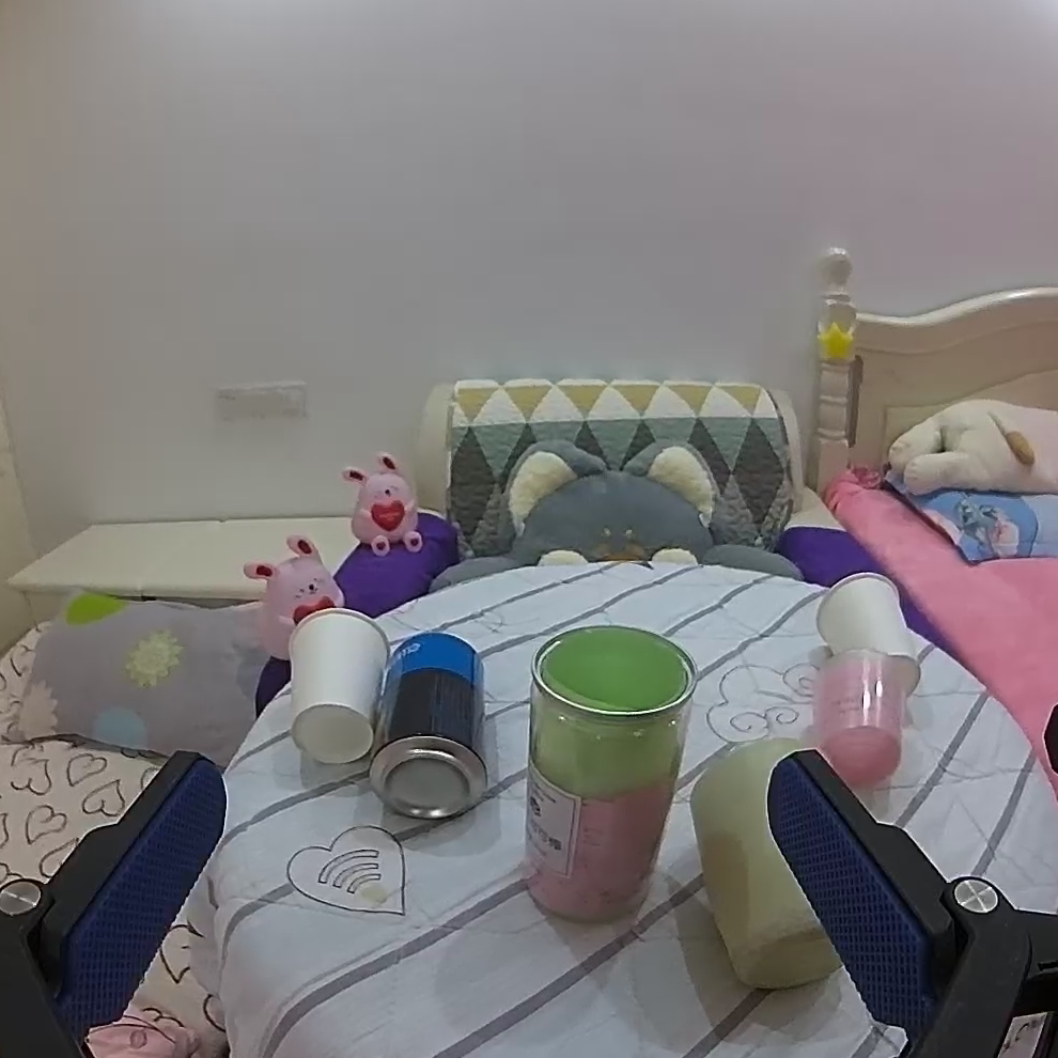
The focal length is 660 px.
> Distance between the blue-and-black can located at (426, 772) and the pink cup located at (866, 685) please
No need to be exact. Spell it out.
twenty-six centimetres
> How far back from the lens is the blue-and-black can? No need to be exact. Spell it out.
thirty-four centimetres
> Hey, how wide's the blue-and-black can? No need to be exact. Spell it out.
six centimetres
